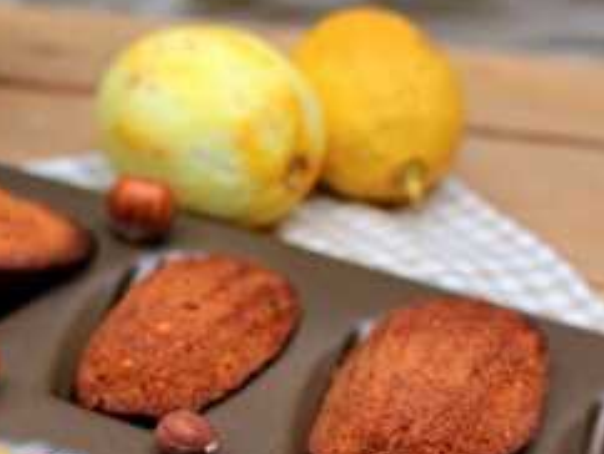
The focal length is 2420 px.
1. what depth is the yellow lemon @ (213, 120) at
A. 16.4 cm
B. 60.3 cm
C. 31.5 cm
B
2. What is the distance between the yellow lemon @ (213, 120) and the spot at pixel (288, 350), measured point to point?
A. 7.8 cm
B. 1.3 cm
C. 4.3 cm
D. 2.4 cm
A
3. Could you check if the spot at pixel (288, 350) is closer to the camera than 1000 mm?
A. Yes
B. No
A
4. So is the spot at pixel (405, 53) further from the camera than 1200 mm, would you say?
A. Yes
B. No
B
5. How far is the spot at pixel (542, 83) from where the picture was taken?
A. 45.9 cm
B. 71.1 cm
B
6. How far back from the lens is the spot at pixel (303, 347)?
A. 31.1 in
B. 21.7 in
B
